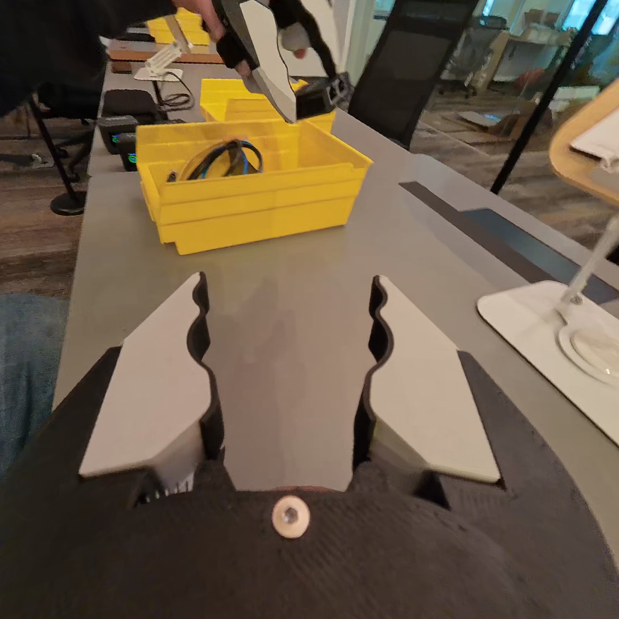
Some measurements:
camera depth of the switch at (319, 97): 10.8 inches
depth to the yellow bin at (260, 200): 15.5 inches
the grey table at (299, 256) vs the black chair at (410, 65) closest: the grey table
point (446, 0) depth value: 40.6 inches
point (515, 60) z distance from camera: 196.3 inches
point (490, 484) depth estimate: 2.4 inches
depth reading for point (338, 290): 15.5 inches
